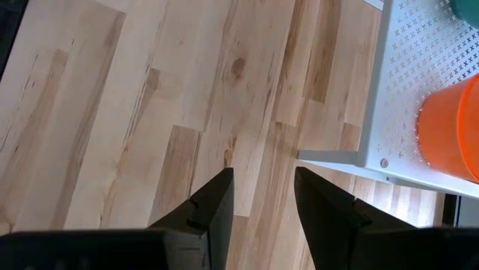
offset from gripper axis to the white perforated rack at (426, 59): right by 20.0 centimeters, up by 4.0 centimeters
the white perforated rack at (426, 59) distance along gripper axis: 19.5 centimeters
